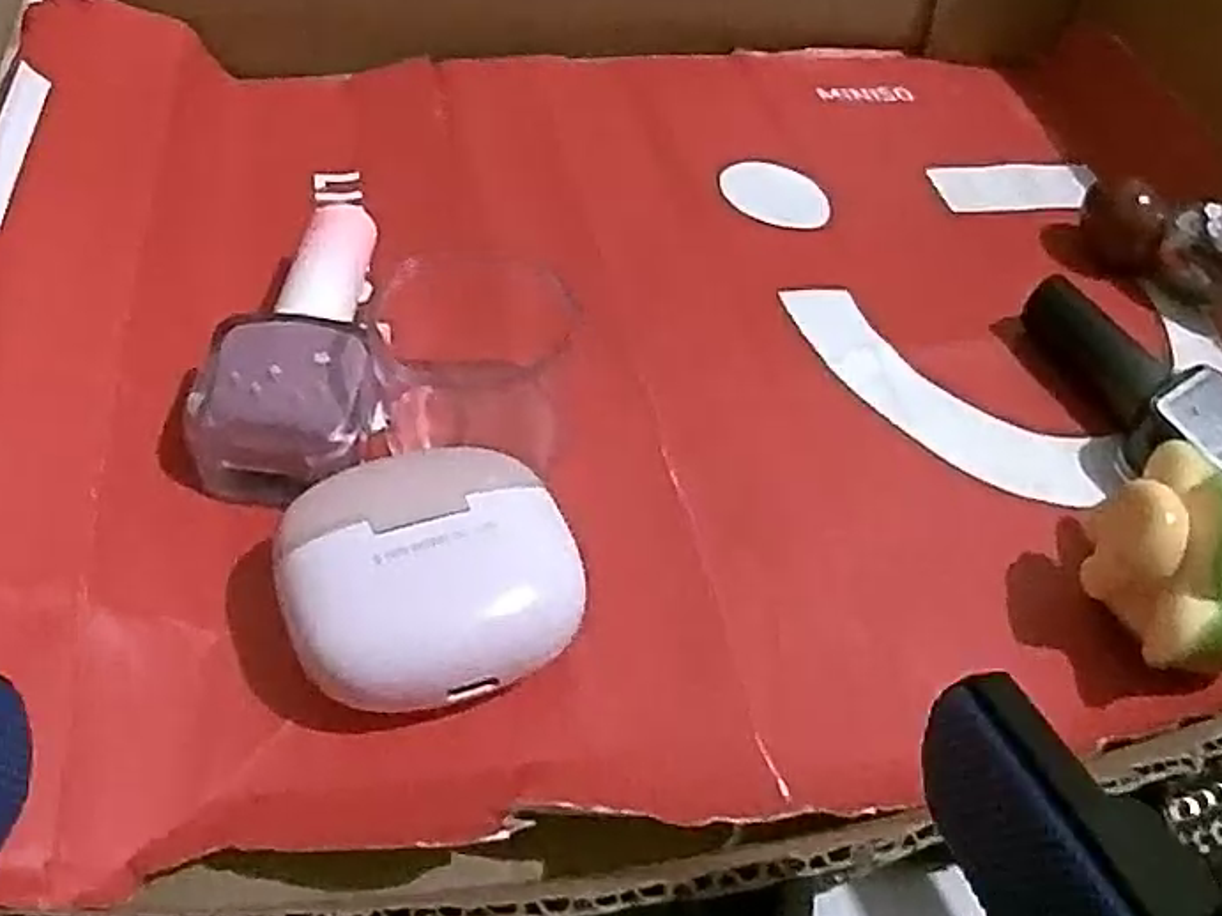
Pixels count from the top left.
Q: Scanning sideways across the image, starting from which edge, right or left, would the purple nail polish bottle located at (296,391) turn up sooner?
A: Left.
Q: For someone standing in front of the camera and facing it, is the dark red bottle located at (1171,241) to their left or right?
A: Left.
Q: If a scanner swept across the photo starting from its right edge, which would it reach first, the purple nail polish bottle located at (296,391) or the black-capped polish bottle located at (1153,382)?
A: The black-capped polish bottle.
